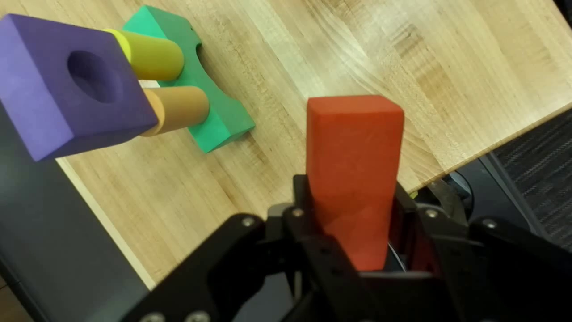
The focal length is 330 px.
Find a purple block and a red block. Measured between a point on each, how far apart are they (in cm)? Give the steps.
Purple block: pixel (44, 85), depth ≈ 17.8 cm
Red block: pixel (355, 142), depth ≈ 13.3 cm
Offset in the image plane ≈ 16.3 cm
Depth offset = 17.8 - 13.3 = 4.5 cm
Total distance = √(offset in the image plane² + depth offset²) = √(16.3² + 4.5²) = 16.9 cm
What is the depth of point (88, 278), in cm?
198.6
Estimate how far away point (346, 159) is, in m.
0.135
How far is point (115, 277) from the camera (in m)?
1.920
